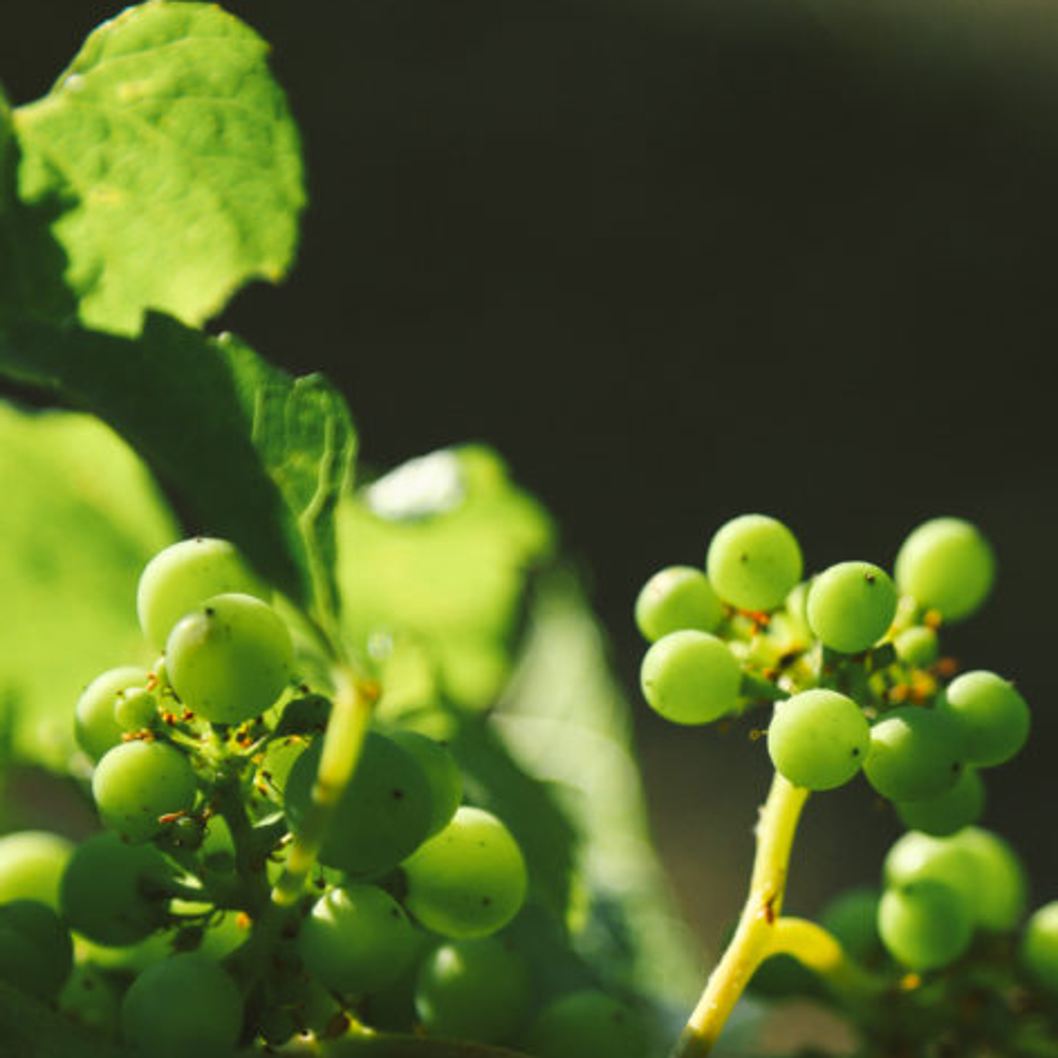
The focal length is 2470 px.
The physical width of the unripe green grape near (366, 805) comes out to 1.1 cm.
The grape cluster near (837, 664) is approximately 3.6 cm in width.
